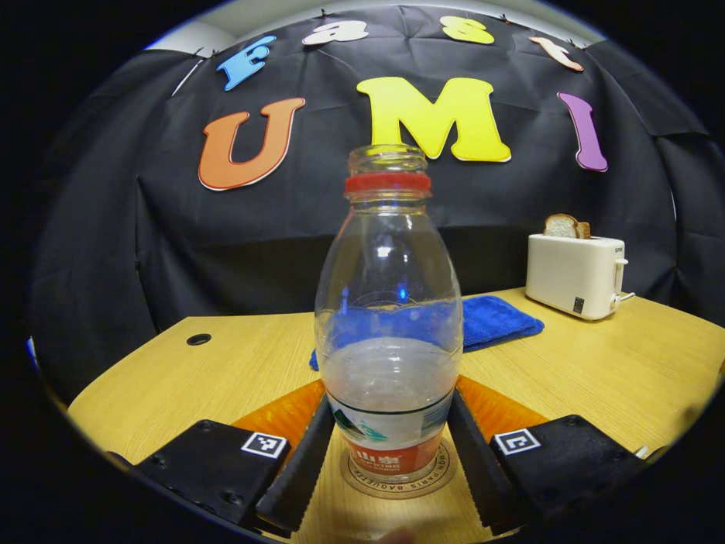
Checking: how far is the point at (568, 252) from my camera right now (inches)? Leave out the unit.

12.1

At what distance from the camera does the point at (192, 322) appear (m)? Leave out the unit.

0.472

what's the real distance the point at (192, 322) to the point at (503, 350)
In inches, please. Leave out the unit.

24.7

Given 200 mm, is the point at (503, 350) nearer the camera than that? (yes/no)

No

